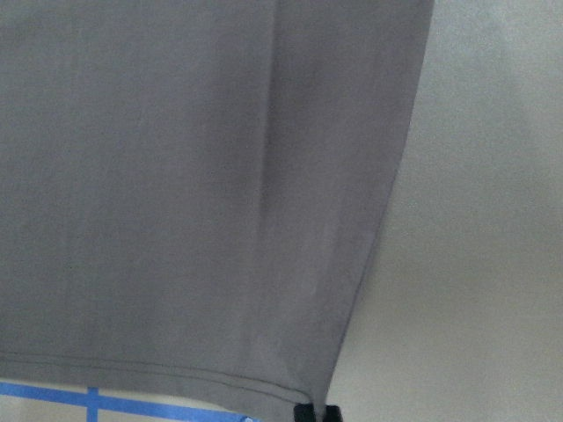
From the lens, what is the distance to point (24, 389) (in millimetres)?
323

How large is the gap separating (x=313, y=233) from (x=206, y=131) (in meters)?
0.107

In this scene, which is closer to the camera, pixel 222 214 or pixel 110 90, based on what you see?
pixel 222 214

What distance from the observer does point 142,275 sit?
29.8cm

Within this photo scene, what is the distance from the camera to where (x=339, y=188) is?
0.867ft

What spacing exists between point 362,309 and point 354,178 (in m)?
0.084

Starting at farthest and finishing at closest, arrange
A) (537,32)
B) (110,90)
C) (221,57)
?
(110,90), (221,57), (537,32)

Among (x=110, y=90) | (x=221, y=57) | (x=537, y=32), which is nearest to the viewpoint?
(x=537, y=32)

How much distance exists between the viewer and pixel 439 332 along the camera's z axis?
0.246 meters

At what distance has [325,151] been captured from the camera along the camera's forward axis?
27.2 centimetres

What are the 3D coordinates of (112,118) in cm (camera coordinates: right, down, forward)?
(-13.1, -7.1, 31.4)

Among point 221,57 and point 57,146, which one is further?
point 57,146

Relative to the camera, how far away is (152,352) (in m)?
0.292

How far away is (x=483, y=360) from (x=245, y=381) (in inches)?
5.78

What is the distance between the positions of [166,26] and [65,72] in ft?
0.312

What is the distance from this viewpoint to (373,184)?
10.25 inches

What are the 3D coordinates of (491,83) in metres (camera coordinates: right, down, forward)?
(0.127, -0.077, 0.247)

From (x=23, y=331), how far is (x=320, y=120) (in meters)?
0.284

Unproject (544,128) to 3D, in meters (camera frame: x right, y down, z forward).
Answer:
(0.153, -0.048, 0.238)

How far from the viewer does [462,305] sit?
0.244 meters

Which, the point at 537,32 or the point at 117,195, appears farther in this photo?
the point at 117,195

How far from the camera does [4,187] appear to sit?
1.100 feet

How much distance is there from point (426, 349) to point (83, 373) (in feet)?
0.814
